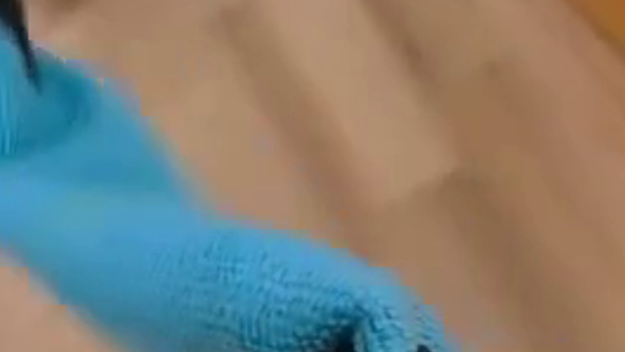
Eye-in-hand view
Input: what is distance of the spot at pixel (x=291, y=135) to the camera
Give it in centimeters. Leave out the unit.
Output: 38.6
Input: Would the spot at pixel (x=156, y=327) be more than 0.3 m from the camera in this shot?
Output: no
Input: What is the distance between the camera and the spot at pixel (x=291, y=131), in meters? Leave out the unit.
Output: 0.388
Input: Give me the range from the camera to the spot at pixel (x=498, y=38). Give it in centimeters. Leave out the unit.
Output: 38.3
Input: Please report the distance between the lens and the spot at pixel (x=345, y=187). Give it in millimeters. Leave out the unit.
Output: 358
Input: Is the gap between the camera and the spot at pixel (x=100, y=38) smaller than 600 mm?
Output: yes
